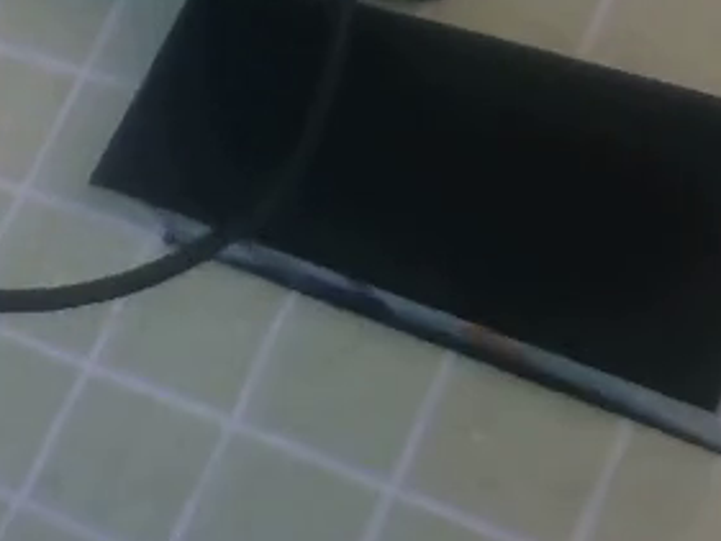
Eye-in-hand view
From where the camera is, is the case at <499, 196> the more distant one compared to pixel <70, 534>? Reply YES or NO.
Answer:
NO.
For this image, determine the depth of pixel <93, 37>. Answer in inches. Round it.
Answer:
Approx. 19 in.
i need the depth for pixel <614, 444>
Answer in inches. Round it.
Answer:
Approx. 14 in.
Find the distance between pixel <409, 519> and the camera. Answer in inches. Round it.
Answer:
Approx. 15 in.
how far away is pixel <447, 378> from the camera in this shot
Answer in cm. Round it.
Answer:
Approx. 38 cm.
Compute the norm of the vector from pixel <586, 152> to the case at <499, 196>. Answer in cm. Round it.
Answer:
Approx. 2 cm.
